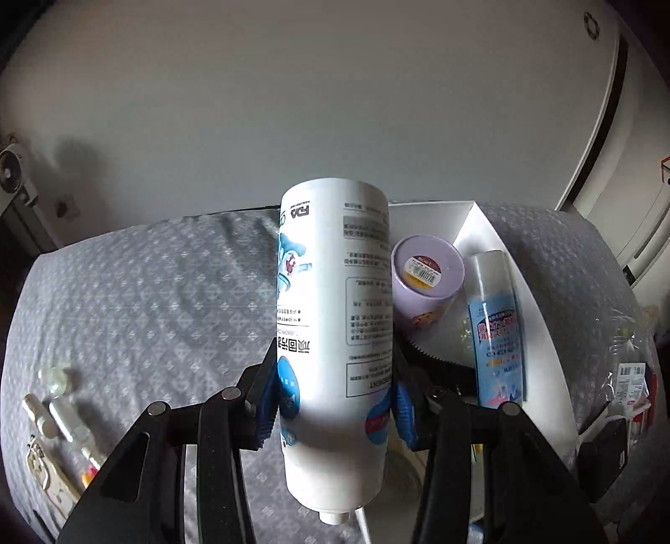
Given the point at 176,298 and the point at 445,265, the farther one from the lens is the point at 176,298.
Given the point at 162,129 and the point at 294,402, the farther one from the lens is the point at 162,129.
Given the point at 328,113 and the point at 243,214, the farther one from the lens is the point at 243,214.
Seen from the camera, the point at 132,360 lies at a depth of 24.1 cm.
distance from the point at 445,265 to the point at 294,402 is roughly 19.3 cm
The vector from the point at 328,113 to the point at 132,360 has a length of 43.4 cm.
